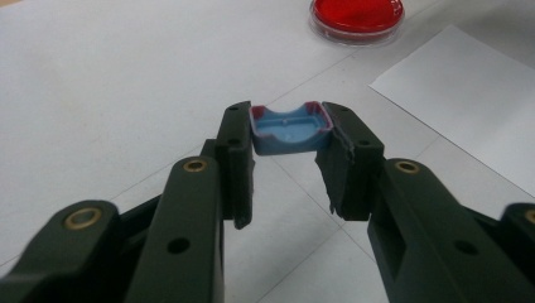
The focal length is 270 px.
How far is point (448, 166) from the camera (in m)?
0.16
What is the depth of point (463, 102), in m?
0.19
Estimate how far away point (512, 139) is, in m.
0.17
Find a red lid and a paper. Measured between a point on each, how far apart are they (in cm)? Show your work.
Red lid: at (355, 15), depth ≈ 23.0 cm
Paper: at (461, 86), depth ≈ 19.5 cm
Difference in the image plane ≈ 9.4 cm
Depth difference = 23.0 − 19.5 = 3.5 cm
Straight-line distance = √(difference in the image plane² + depth difference²) = √(9.4² + 3.5²) = 10.0 cm
